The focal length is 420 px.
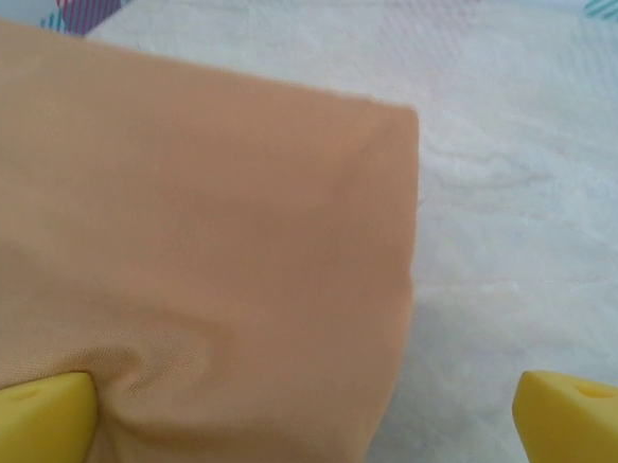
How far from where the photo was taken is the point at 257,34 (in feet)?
1.045

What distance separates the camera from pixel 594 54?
328 mm

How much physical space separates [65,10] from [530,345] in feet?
1.428

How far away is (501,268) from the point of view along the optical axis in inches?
7.47

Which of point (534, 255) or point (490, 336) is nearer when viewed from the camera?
point (490, 336)

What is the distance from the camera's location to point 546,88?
29.3 centimetres

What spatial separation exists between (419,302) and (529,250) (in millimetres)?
65

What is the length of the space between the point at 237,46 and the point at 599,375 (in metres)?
0.291

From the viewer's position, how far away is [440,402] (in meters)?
0.149

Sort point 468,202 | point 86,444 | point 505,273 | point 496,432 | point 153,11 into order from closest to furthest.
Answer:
point 86,444 → point 496,432 → point 505,273 → point 468,202 → point 153,11

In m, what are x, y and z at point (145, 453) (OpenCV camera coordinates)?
(-0.037, 0.051, 0.093)

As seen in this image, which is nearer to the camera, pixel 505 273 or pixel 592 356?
pixel 592 356

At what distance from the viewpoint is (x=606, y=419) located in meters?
0.068

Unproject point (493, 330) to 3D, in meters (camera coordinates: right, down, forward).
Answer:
(0.075, 0.040, 0.170)

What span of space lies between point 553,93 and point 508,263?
0.164 m

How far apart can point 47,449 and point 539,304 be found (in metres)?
0.181

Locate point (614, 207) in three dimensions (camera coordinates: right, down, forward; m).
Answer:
(0.161, -0.013, 0.220)

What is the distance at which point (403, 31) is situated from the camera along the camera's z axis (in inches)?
13.16

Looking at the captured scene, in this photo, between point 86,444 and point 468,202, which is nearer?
point 86,444

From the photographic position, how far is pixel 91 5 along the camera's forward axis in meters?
0.390

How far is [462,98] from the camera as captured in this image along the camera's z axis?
0.278 m

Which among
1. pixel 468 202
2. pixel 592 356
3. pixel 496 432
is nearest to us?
pixel 496 432

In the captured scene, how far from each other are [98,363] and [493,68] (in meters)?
0.317
